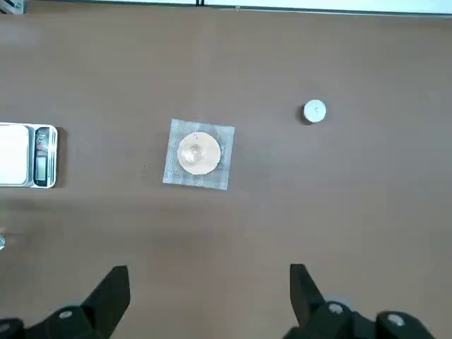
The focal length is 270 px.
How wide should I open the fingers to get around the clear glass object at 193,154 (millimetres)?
42 mm
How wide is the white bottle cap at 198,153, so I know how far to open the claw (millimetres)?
82 mm
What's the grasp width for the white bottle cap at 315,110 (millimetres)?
51 mm
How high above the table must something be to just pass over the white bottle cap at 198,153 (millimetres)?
137 mm
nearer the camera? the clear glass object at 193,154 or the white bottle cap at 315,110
the clear glass object
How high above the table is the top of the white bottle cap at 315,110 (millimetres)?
32 mm
